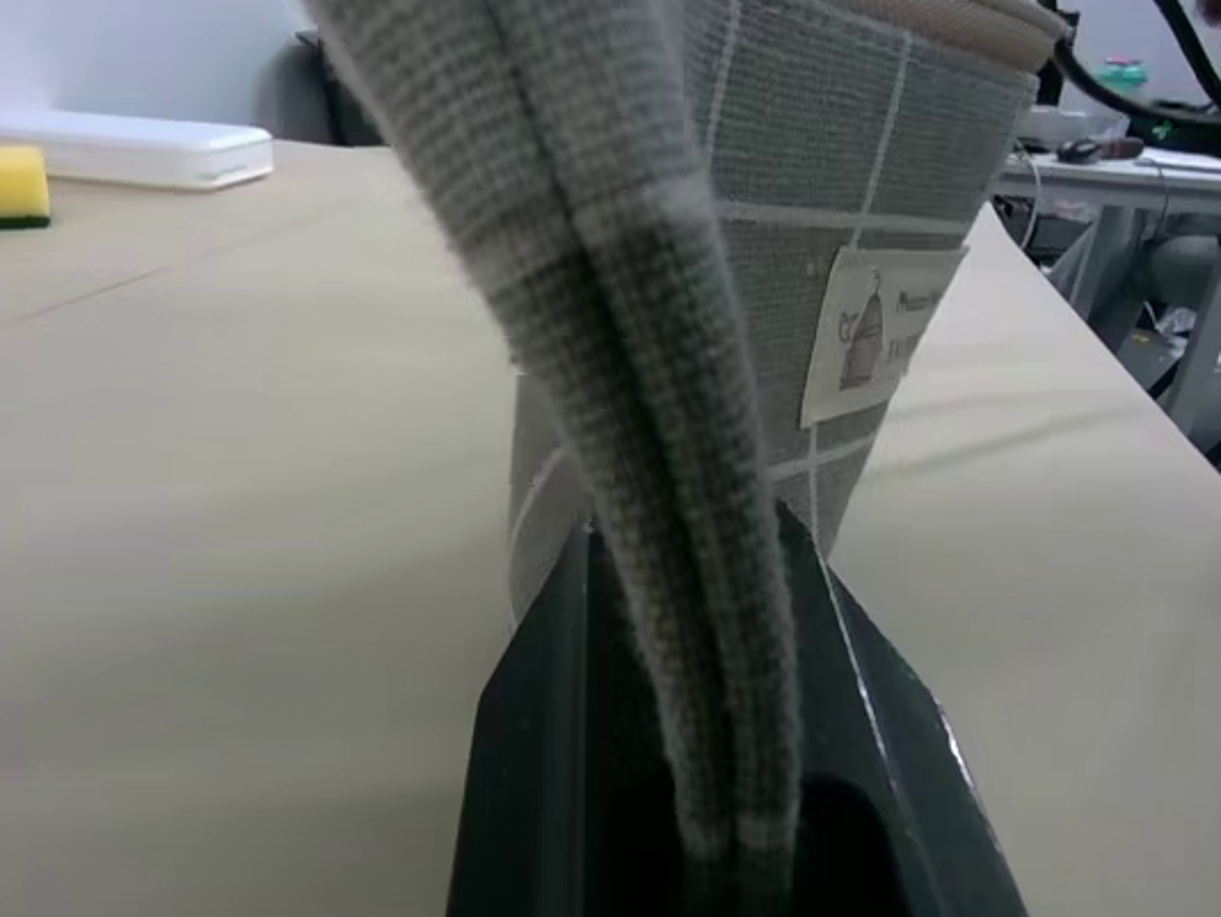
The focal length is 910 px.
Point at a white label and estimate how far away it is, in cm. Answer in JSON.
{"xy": [881, 293], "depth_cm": 13.7}
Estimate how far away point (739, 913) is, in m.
0.061
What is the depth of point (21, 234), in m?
0.458
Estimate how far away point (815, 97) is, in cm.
10.4
